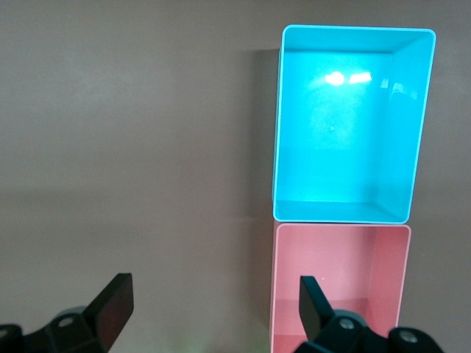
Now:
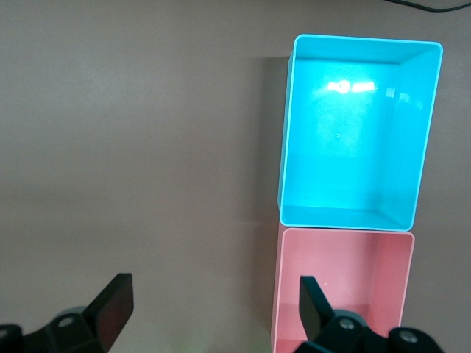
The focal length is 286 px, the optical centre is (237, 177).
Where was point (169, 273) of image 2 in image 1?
[165, 271]
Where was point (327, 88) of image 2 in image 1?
[319, 80]
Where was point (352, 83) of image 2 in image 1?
[344, 74]
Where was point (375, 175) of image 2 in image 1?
[370, 167]
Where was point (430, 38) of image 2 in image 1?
[424, 25]
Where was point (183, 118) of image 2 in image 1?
[173, 114]
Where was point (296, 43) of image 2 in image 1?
[284, 34]
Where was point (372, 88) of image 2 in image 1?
[366, 79]
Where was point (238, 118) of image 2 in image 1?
[229, 113]
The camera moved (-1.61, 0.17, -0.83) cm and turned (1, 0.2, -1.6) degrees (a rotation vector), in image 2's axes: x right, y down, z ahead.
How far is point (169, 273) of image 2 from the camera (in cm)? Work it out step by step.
Same point in image 1: (165, 271)
Lens distortion: small
With the camera's turn undone = (165, 271) rotated by (-1, -0.2, 1.6) degrees = (161, 275)
Disparity in x = 161 − 169 = -8 px, too small to triangulate
Depth by eye ≈ 62.7 cm
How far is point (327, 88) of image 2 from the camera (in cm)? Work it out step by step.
Same point in image 1: (319, 80)
Lens distortion: small
With the camera's turn undone = (319, 80) rotated by (-1, -0.2, 1.6) degrees = (320, 88)
Disparity in x = 320 − 327 = -7 px, too small to triangulate
Depth by eye ≈ 56.1 cm
